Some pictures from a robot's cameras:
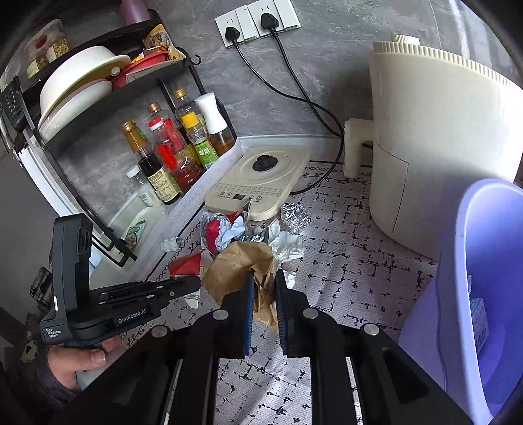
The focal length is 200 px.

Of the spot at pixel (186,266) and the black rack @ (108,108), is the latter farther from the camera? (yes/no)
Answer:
yes
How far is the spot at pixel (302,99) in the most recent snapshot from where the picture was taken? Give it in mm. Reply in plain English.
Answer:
Its depth is about 324 mm.
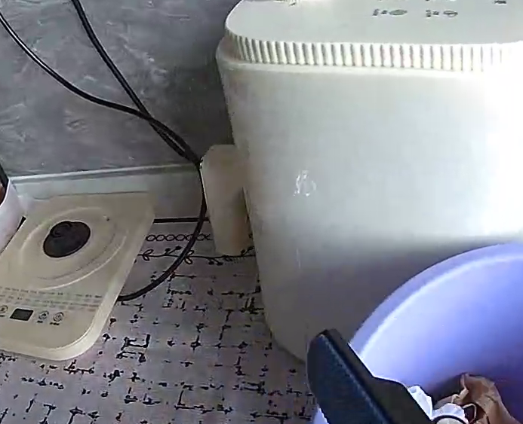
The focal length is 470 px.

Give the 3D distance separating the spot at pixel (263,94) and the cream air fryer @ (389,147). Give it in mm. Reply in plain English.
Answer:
It's about 64 mm.
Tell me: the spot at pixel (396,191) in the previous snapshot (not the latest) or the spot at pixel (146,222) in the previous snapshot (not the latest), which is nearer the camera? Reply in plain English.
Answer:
Going with the spot at pixel (396,191) in the previous snapshot (not the latest).
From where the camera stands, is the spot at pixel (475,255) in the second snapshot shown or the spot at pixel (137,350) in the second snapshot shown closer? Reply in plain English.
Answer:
The spot at pixel (475,255) in the second snapshot shown is closer.
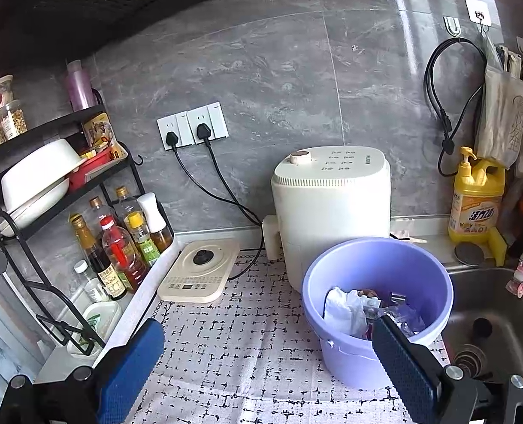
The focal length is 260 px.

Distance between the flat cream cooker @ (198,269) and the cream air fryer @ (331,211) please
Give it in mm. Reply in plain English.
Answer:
Around 385 mm.
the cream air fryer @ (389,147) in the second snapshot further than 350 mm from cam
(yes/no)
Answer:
no
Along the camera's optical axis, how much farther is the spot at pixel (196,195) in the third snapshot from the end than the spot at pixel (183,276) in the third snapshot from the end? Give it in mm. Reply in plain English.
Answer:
245 mm more distance.
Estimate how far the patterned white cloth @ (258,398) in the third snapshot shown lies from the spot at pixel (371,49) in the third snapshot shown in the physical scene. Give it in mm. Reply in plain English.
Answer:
690 mm or so.
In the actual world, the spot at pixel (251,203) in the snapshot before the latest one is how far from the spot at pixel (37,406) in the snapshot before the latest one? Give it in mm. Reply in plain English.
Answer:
It comes to 262 mm.
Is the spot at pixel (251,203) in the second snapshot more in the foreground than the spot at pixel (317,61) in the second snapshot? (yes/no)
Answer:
no
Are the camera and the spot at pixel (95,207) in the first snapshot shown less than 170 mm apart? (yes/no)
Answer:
no
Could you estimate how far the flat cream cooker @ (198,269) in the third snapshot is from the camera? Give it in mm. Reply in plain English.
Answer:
I'd estimate 630 mm.
